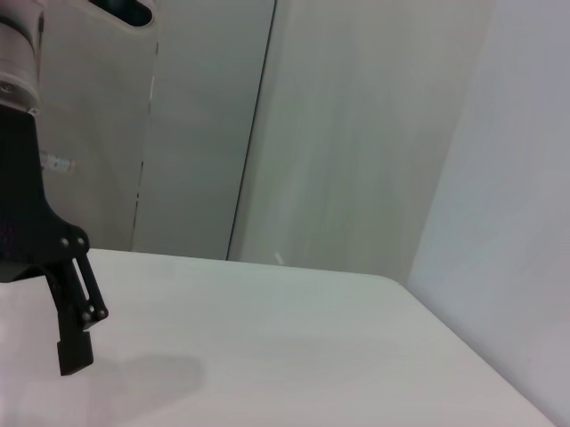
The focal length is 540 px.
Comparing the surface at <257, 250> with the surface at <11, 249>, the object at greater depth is the surface at <257, 250>.
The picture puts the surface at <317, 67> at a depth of 1.21 meters.
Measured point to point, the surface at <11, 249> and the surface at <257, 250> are 1.21 meters apart.
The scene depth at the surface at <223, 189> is 1.53 meters.
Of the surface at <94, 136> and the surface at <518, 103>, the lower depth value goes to the surface at <518, 103>.
